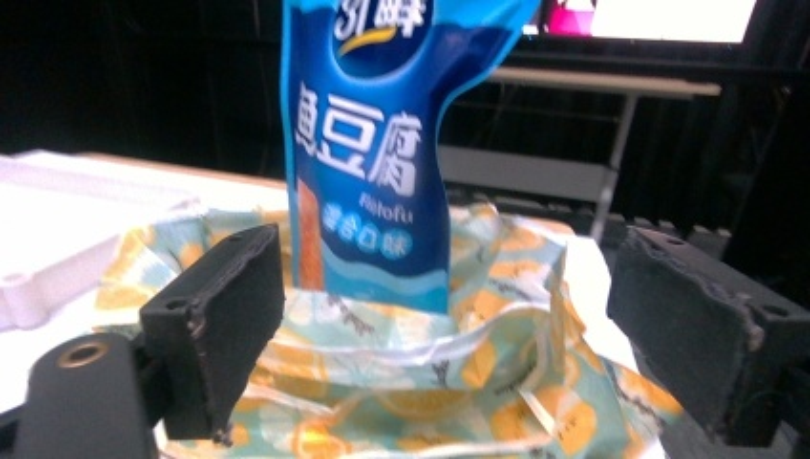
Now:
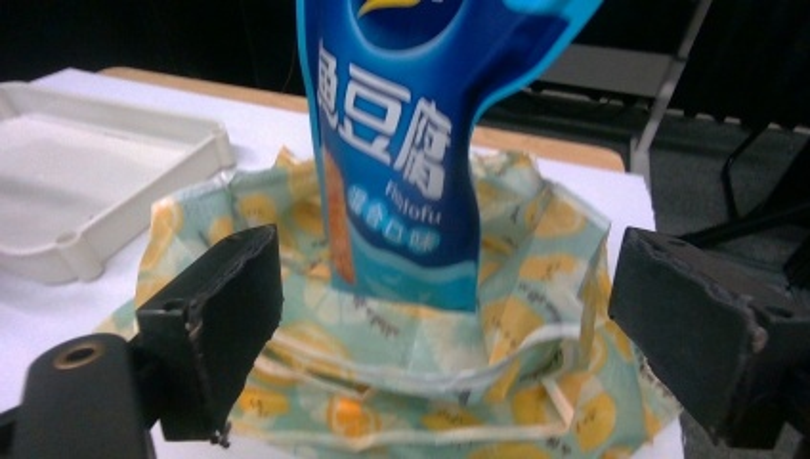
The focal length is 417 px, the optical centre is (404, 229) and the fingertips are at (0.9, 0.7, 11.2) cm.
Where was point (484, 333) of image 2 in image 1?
[458, 324]
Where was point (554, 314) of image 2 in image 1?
[525, 297]
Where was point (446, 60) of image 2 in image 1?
[415, 77]
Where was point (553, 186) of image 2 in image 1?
[512, 220]
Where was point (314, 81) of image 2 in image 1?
[293, 122]
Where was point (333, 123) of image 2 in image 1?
[311, 151]
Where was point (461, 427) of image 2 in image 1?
[439, 445]
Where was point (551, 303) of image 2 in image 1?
[520, 290]
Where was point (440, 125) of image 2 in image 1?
[411, 125]
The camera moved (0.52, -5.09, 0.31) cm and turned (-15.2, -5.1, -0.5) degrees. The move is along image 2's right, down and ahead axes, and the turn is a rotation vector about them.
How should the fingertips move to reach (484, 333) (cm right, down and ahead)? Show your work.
Match in image 1: (458, 324)
Lens distortion: small
Without the rotation = (458, 324) rotated by (15.2, 5.1, 0.5) degrees = (494, 213)
Disparity in y = 213 - 333 = -120 px
Pixels from centre = 213 - 229 = -16 px
Depth = (focal length · move down - pixels from centre · move ahead) / disparity = (417 · (-5.09) - (-16) · 0.31) / (-120) = (-2122.53 - (-4.96)) / (-120) = -2117.57 / (-120) = 17.6 cm
Right of the camera = (x - centre x) · depth / focal length = (484 - 404) · 17.6 / 417 = 3.4 cm
Down from the camera = (y - centre y) · depth / focal length = (333 - 229) · 17.6 / 417 = 4.4 cm
Offset = (right, down, depth) - fingertips = (3.4, 4.4, 17.6) - (0.9, 0.7, 11.2) = (2.5, 3.7, 6.4) cm
Between the fingers? no
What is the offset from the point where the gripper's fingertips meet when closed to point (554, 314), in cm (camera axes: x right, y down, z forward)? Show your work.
Match in image 1: (525, 297)
Lens distortion: small
Without the rotation = (525, 297) rotated by (15.2, 5.1, 0.5) degrees = (565, 187)
Disparity in y = 187 - 314 = -127 px
Pixels from centre = 187 - 229 = -42 px
Depth = (focal length · move down - pixels from centre · move ahead) / disparity = (417 · (-5.09) - (-42) · 0.31) / (-127) = (-2122.53 - (-13.02)) / (-127) = -2109.51 / (-127) = 16.6 cm
Right of the camera = (x - centre x) · depth / focal length = (554 - 404) · 16.6 / 417 = 6.0 cm
Down from the camera = (y - centre y) · depth / focal length = (314 - 229) · 16.6 / 417 = 3.4 cm
Offset = (right, down, depth) - fingertips = (6.0, 3.4, 16.6) - (0.9, 0.7, 11.2) = (5.1, 2.7, 5.4) cm
Between the fingers? no
